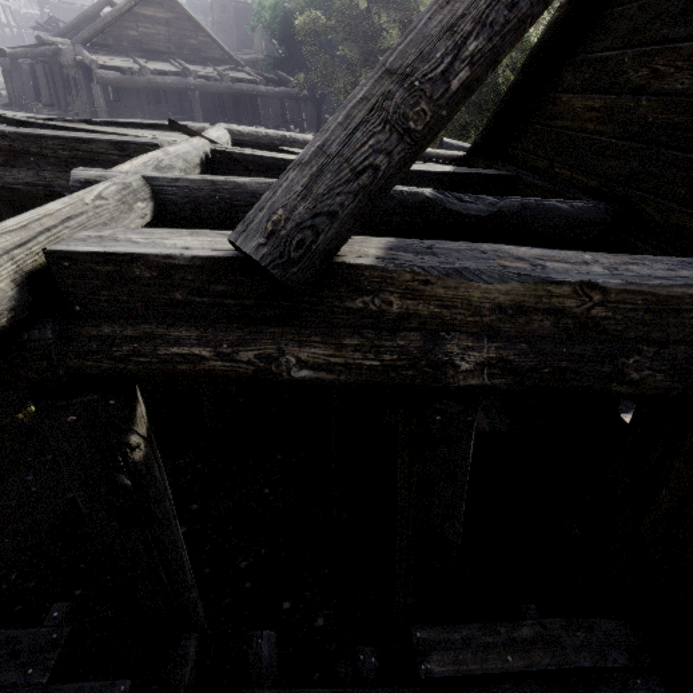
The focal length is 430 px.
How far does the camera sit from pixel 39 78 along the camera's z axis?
1238 inches

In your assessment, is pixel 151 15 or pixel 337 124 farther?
pixel 151 15

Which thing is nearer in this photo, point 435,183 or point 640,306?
point 640,306

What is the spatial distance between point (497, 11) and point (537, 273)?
1.28 meters

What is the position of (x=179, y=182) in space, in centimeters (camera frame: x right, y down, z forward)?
(-136, -135, 372)

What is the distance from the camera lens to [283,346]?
8.03 feet

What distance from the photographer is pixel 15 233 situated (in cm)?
236

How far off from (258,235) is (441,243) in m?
1.19

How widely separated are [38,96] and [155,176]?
38911mm

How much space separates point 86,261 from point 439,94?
1.93 meters

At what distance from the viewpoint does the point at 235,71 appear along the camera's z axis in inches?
1042

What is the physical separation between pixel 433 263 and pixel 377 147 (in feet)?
2.15

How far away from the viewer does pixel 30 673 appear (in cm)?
317

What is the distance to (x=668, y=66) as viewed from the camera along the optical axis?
136 inches

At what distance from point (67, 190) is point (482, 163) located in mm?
6021

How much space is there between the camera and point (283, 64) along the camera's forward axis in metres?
35.6

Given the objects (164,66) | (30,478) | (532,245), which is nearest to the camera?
(532,245)

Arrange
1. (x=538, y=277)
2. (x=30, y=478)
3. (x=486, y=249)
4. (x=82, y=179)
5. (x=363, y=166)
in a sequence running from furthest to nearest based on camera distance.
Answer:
(x=30, y=478) → (x=82, y=179) → (x=486, y=249) → (x=538, y=277) → (x=363, y=166)

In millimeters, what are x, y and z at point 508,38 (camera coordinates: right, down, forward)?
(825, -1551, 2199)

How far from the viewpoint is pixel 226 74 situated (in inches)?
956

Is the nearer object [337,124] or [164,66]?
[337,124]

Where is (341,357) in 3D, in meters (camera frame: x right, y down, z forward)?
(-0.02, 0.07, 2.45)

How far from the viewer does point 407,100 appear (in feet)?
6.74
